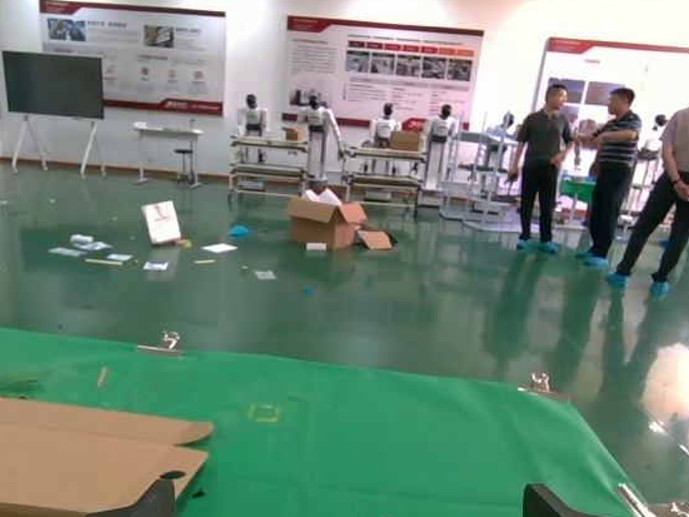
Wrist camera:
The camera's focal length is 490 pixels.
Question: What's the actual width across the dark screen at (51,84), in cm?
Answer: About 70.7 centimeters

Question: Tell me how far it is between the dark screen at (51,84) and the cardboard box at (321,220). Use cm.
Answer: About 432.2 centimeters

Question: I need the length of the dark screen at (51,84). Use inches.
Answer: About 46.7 inches

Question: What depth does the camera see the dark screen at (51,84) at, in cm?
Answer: About 610.4 centimeters

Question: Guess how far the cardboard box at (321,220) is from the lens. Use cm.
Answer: About 428.5 centimeters

